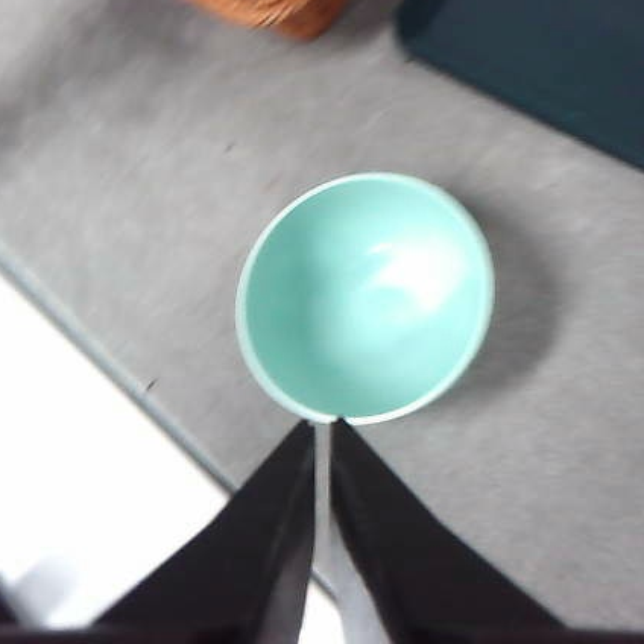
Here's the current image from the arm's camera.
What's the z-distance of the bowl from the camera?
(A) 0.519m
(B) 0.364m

B

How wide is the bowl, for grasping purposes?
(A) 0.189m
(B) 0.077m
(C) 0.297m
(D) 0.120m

D

